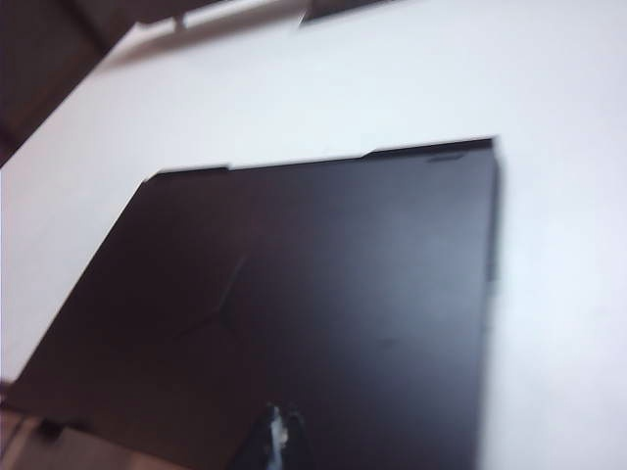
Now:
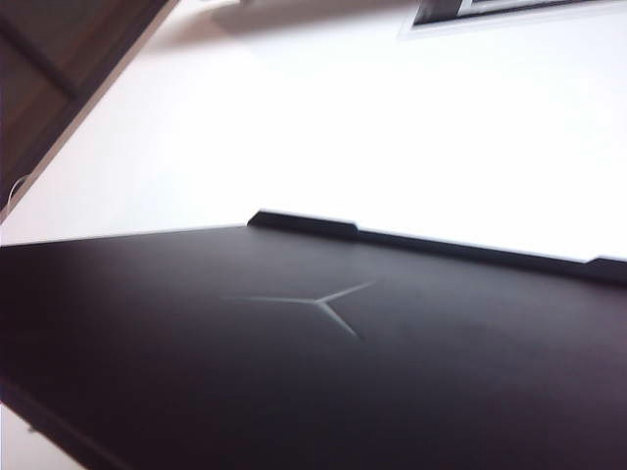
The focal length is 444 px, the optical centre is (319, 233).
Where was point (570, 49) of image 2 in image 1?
[398, 22]
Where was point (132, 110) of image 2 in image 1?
[84, 113]
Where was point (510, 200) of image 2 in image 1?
[354, 106]
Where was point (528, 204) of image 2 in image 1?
[364, 106]
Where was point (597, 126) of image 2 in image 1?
[407, 59]
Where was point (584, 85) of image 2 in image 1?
[403, 39]
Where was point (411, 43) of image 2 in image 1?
[299, 35]
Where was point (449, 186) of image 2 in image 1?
[317, 108]
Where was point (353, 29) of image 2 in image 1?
[259, 34]
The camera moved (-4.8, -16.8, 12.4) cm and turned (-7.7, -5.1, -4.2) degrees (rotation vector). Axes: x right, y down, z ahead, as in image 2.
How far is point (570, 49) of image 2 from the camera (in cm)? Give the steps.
Same point in image 1: (398, 22)
Lens distortion: small
Corrected for the turn = (398, 22) rotated by (7.7, 5.1, 4.2) degrees = (467, -54)
Parallax in x = 467 - 570 = -103 px
Pixels from centre = 467 - 319 = 148 px
Depth = (focal length × move right - pixels from centre × move ahead) / parallax = (444 × (-4.8) - 148 × 12.4) / (-103) = (-2131.2 - 1835.2) / (-103) = -3966.4 / (-103) = 38.5 cm
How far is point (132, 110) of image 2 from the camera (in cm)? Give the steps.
Same point in image 1: (84, 113)
Lens distortion: small
Corrected for the turn = (84, 113) rotated by (7.7, 5.1, 4.2) degrees = (134, 37)
Parallax in y = 37 - 110 = -73 px
Pixels from centre = 37 - 233 = -196 px
Depth = (focal length × move down - pixels from centre × move ahead) / parallax = (444 × (-16.8) - (-196) × 12.4) / (-73) = (-7459.2 - (-2430.4)) / (-73) = -5028.8 / (-73) = 68.9 cm
